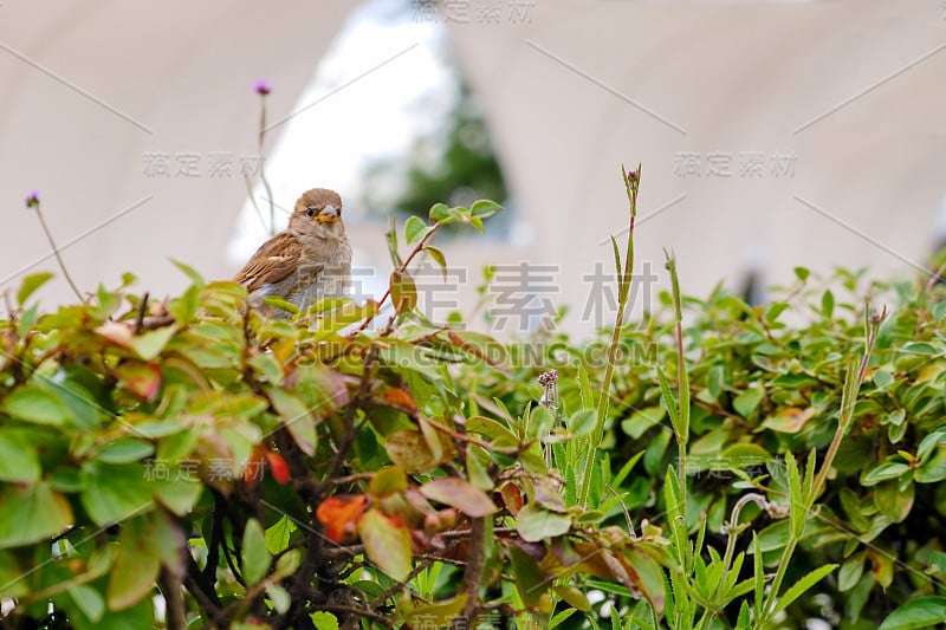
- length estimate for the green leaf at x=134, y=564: 6.0 centimeters
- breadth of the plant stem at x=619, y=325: 0.5 centimeters
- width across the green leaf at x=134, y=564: 3.0 centimeters
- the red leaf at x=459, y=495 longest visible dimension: 5.1 centimeters
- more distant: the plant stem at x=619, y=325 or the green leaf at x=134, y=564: the plant stem
